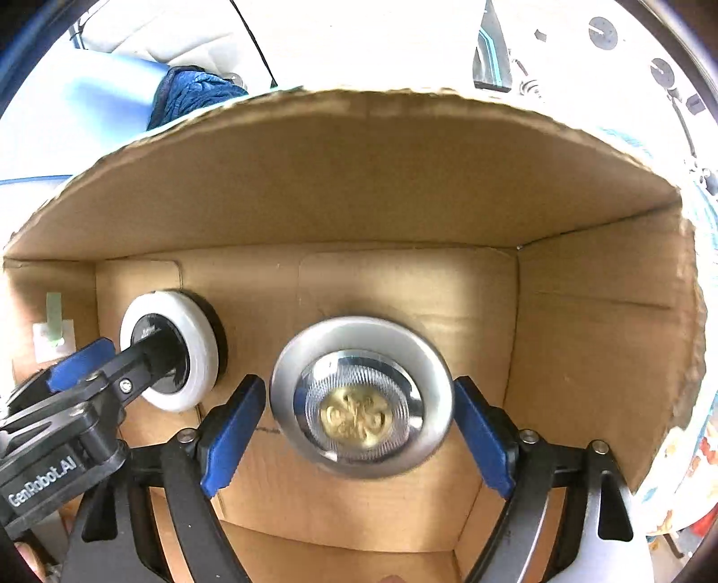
1. Out of the point at 130,341 and the point at 362,353, which is closer in?
The point at 362,353
2. Out of the point at 411,474 and the point at 468,385, which is closer in?
The point at 468,385
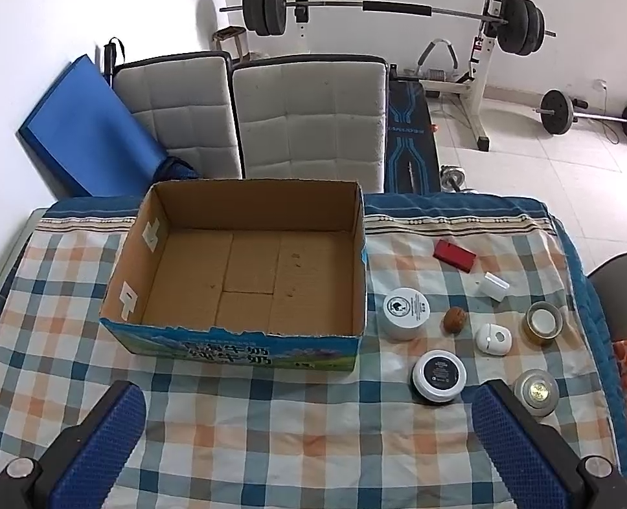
3. Out of the point at 541,17 and the point at 358,32, which is closer in?
The point at 541,17
4. Out of the point at 376,36 and the point at 135,162, which is closer in?
The point at 135,162
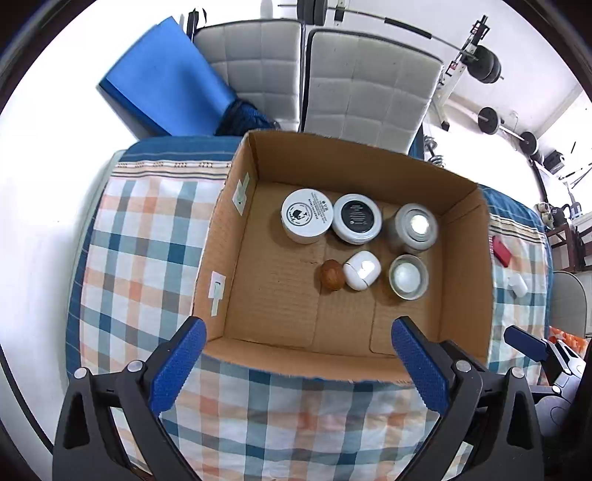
5. Out of the point at 451,125 and the point at 322,229, which is closer in?
The point at 322,229
